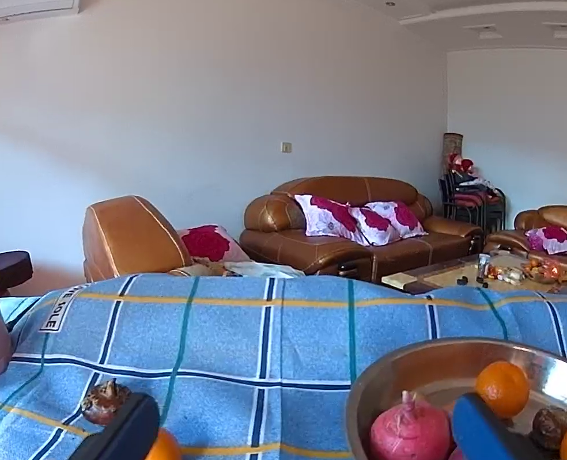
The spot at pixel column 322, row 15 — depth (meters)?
Estimated at 2.950 meters.
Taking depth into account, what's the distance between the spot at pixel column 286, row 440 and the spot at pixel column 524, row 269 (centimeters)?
~199.3 centimeters
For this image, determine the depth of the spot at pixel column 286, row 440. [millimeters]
About 206 millimeters from the camera.
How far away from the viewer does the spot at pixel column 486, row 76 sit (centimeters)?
371.9 centimeters or so.
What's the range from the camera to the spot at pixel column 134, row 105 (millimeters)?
Somewhere near 2212 millimeters.
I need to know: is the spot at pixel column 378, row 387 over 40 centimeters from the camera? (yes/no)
No
